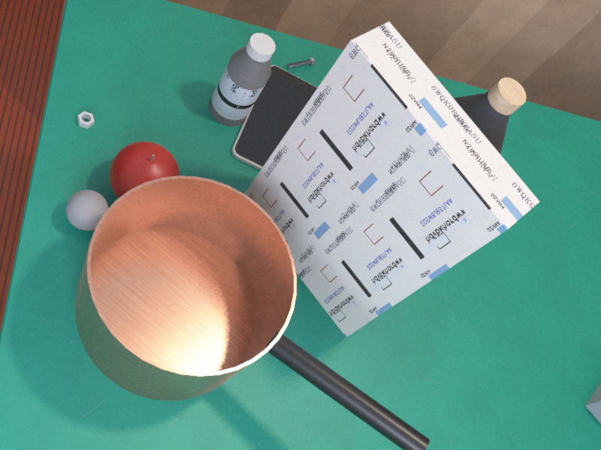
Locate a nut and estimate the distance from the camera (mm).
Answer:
[83,123], 815 mm

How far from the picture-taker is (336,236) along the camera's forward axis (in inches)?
29.80

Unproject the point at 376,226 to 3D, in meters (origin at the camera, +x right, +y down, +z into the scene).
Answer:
(0.074, 0.002, 0.702)

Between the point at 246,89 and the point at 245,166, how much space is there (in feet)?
0.324

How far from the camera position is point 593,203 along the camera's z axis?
109.8 cm

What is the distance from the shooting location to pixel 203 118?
2.924 ft

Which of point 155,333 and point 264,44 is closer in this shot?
point 155,333

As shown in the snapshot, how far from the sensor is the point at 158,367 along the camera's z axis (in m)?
0.623

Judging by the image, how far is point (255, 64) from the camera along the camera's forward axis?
0.808 meters

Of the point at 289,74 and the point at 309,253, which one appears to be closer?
the point at 309,253

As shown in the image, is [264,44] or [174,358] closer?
[174,358]

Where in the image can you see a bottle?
(243,81)

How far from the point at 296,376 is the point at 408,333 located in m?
0.160

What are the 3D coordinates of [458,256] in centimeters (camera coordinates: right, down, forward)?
(14.0, 2.8, 64.0)

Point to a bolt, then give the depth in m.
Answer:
(308,61), 0.988 m

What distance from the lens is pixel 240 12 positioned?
131.1 centimetres

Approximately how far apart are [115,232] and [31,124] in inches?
39.37

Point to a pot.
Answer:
(200, 298)

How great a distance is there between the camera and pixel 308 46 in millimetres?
1010

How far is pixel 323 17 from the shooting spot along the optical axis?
132.3 centimetres

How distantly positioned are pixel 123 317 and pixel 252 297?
0.144 meters
